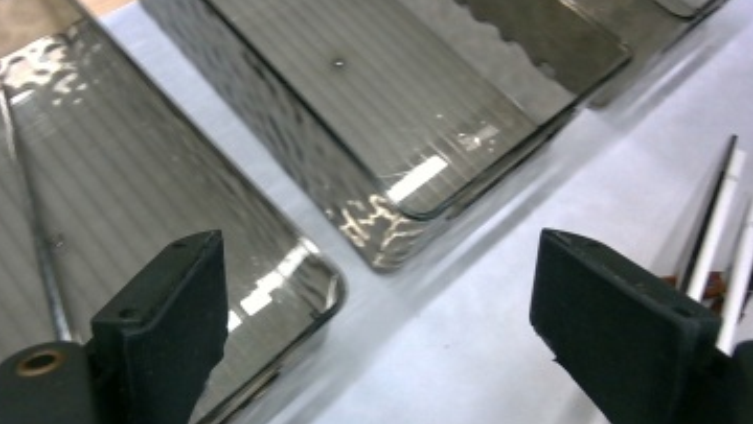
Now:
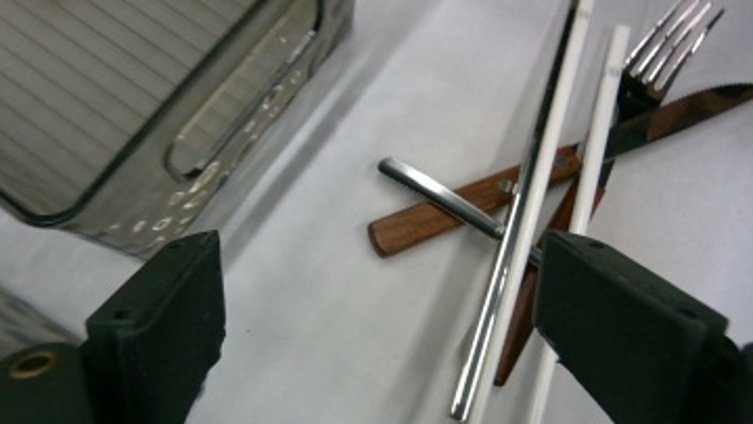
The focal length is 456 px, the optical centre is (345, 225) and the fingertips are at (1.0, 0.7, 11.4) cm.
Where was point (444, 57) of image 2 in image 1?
[617, 182]
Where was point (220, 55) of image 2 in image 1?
[516, 151]
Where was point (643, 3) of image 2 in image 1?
out of view
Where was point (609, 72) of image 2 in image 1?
[751, 224]
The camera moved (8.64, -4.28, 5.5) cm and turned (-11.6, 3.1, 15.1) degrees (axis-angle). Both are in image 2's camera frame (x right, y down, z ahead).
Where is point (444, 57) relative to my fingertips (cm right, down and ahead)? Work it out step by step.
Same point in image 1: (617, 182)
Lens distortion: small
Without the rotation = (617, 182) rotated by (11.6, -3.1, -15.1) degrees = (566, 20)
Disparity in x = 566 − 444 = 122 px
Pixels from centre = 566 − 345 = 221 px
Depth = (focal length × move right − pixels from centre × move ahead) ÷ disparity = (456 × 8.64 − 221 × 5.5) ÷ 122 = (3939.84 − 1215.5) ÷ 122 = 2724.34 ÷ 122 = 22.3 cm
Right of the camera = (x − centre x) × depth ÷ focal length = (444 − 345) × 22.3 ÷ 456 = 4.8 cm
Down from the camera = (y − centre y) × depth ÷ focal length = (57 − 225) × 22.3 ÷ 456 = -8.2 cm
From the fingertips = (right, down, depth) − fingertips = (4.8, -8.2, 22.3) − (1.0, 0.7, 11.4) = (3.8, -8.9, 10.9) cm
Would the fingertips close on that exact spot? no
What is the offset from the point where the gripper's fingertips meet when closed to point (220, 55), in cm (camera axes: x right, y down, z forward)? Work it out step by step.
Same point in image 1: (516, 151)
Lens distortion: small
Without the rotation = (516, 151) rotated by (11.6, -3.1, -15.1) degrees = (460, 13)
Disparity in x = 460 − 220 = 240 px
Pixels from centre = 460 − 345 = 115 px
Depth = (focal length × move right − pixels from centre × move ahead) ÷ disparity = (456 × 8.64 − 115 × 5.5) ÷ 240 = (3939.84 − 632.5) ÷ 240 = 3307.34 ÷ 240 = 13.8 cm
Right of the camera = (x − centre x) × depth ÷ focal length = (220 − 345) × 13.8 ÷ 456 = -3.8 cm
Down from the camera = (y − centre y) × depth ÷ focal length = (55 − 225) × 13.8 ÷ 456 = -5.1 cm
From the fingertips = (right, down, depth) − fingertips = (-3.8, -5.1, 13.8) − (1.0, 0.7, 11.4) = (-4.8, -5.8, 2.4) cm
Would the fingertips close on that exact spot? no
